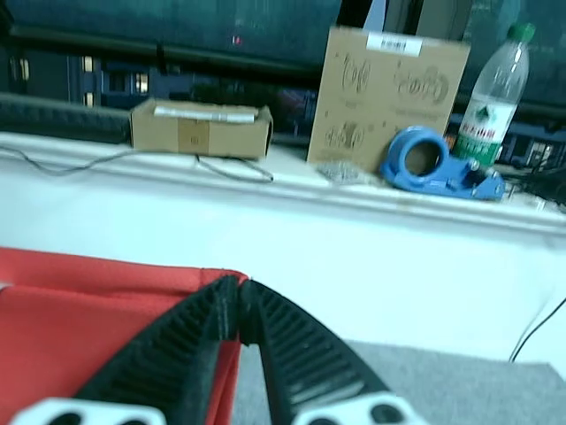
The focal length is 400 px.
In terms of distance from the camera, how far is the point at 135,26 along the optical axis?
873mm

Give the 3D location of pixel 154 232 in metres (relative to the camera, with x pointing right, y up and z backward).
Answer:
(-0.183, -0.035, -0.599)

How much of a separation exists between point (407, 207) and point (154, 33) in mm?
667

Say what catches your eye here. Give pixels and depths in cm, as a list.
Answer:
- blue tape dispenser (438, 163): 55.5 cm
- brown cardboard box (200, 126): 55.9 cm

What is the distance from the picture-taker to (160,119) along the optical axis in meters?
0.55

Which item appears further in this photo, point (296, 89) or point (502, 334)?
point (296, 89)

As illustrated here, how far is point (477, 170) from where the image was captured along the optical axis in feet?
1.83

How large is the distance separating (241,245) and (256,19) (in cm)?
51.8

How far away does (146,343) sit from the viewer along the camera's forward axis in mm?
95

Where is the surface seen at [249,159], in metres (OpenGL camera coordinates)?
(-0.040, 0.072, -0.593)

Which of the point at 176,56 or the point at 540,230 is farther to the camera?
the point at 176,56

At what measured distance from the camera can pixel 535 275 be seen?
59.4 centimetres

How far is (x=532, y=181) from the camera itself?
646mm

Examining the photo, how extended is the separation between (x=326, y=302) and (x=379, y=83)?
0.33 metres

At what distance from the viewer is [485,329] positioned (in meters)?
0.63

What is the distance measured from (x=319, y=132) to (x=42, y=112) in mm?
422

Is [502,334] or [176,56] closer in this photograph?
[502,334]

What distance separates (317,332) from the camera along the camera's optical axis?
0.10 metres
